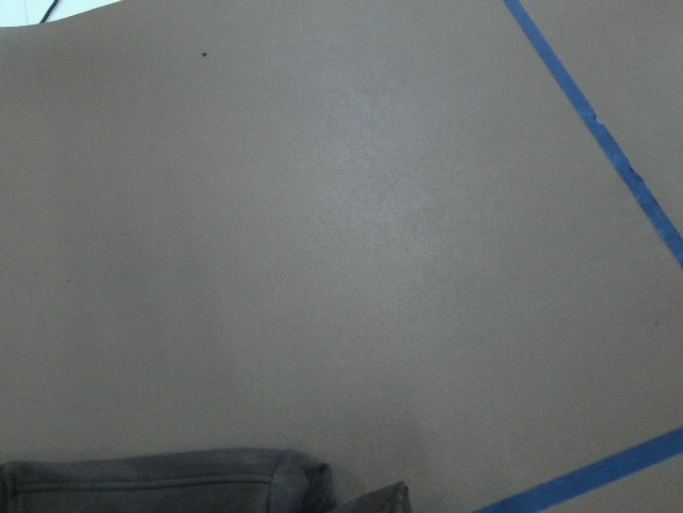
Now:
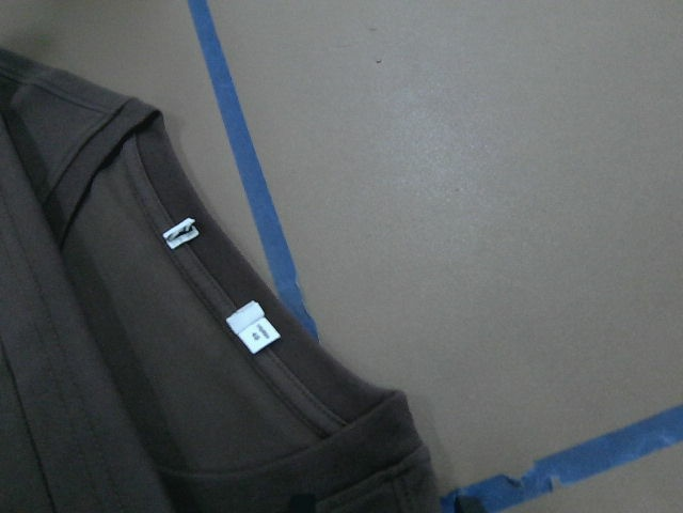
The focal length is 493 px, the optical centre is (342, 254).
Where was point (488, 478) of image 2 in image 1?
out of view
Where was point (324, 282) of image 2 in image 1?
out of view
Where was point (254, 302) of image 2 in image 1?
out of view
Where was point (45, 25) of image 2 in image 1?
out of view
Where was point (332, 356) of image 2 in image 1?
out of view
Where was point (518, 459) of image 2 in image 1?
out of view
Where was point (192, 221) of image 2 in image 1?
out of view
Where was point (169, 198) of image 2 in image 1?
out of view
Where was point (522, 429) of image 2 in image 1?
out of view
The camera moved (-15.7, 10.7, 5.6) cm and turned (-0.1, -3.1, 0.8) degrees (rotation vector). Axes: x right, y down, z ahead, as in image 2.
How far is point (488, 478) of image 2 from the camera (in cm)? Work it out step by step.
In image 1: out of view, so can't triangulate
Estimated depth ≈ 16.1 cm
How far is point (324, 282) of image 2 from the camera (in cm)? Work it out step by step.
In image 1: out of view, so can't triangulate
Estimated depth ≈ 19.6 cm
